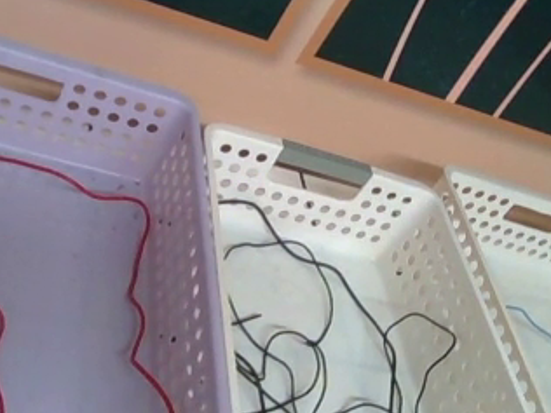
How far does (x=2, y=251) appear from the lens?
424mm

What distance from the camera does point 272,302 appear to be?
1.675ft

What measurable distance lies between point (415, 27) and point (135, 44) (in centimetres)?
22.5

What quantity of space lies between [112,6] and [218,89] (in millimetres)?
116

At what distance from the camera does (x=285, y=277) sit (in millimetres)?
533

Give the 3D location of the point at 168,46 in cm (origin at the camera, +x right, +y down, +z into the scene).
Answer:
(-8.4, -12.5, 52.7)

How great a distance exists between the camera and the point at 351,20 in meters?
0.54

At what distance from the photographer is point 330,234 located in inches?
22.66

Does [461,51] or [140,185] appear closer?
[140,185]

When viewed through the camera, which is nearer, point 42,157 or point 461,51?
point 42,157

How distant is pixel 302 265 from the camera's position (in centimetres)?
55.1

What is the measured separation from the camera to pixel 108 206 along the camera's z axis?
49.2 cm

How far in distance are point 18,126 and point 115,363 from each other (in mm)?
182

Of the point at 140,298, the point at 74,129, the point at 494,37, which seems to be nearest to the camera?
the point at 140,298

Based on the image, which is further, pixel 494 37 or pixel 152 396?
pixel 494 37

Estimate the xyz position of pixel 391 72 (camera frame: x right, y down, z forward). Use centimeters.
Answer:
(9.7, -11.4, 58.8)

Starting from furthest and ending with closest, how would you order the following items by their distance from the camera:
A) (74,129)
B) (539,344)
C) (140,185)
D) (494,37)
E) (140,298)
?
(539,344), (494,37), (140,185), (74,129), (140,298)

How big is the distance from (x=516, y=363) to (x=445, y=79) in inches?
9.96

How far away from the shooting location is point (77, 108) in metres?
0.47

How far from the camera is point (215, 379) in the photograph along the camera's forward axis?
0.35 m

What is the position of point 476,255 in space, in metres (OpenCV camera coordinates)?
(0.152, 0.036, 0.539)

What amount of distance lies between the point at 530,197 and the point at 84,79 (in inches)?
16.41

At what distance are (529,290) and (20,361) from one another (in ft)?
1.63
